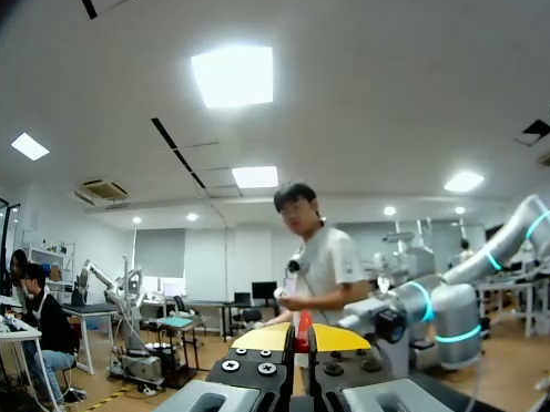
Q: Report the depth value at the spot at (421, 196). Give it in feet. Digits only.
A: 13.0
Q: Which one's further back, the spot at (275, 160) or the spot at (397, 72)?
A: spot at (275, 160)
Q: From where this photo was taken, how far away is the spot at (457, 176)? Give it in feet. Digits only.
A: 10.3
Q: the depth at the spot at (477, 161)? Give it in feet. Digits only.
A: 8.4
